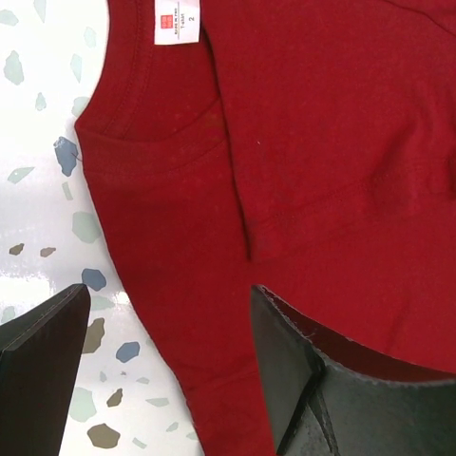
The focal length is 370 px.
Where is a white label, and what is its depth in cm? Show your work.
Location: (177, 18)
Edge pixels: (156, 22), (199, 22)
Span in the image = 199 − 156 = 43 px
Actual span ≈ 2.5 cm
Distance = focal length × actual span / span in the image = 370 × 2.5 / 43 = 21.5 cm
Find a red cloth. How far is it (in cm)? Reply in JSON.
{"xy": [313, 173], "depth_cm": 24.0}
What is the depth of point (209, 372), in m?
0.24
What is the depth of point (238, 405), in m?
0.25
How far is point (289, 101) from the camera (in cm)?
23.1
